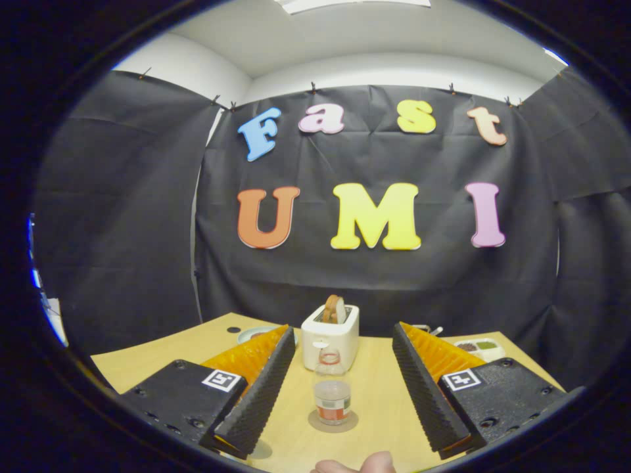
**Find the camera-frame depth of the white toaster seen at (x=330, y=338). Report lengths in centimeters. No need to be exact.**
Roughly 43 cm.

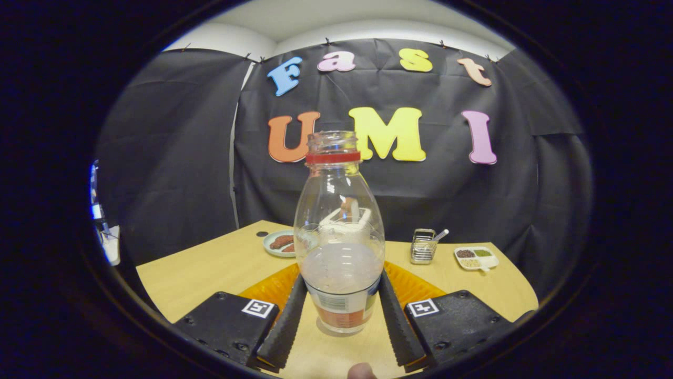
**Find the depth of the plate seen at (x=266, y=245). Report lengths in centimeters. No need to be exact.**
Roughly 56 cm.

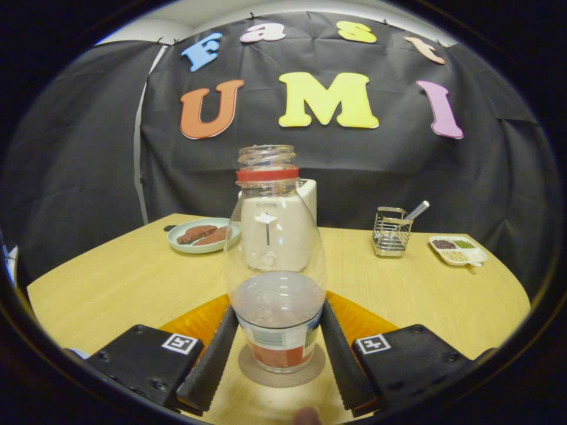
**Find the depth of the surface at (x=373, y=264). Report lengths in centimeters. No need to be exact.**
Roughly 34 cm.

